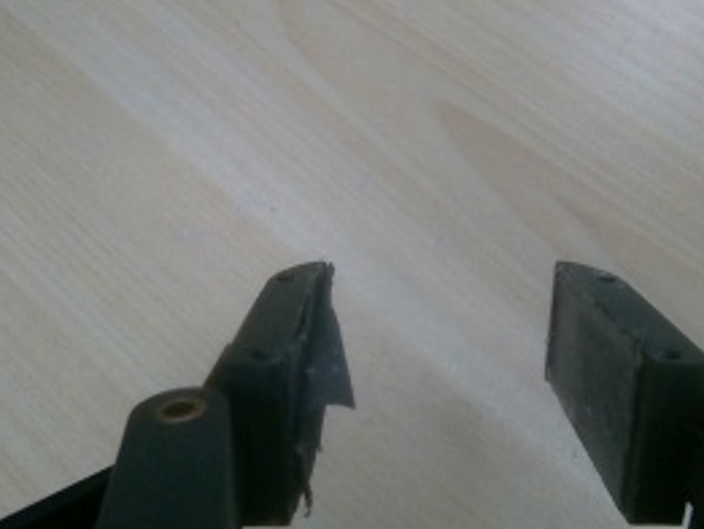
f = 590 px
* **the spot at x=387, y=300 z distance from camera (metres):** 0.145
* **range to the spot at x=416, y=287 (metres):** 0.144
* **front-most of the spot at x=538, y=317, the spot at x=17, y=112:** spot at x=538, y=317
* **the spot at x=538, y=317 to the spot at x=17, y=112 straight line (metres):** 0.158
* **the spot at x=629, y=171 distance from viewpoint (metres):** 0.141
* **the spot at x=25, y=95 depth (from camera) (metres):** 0.178
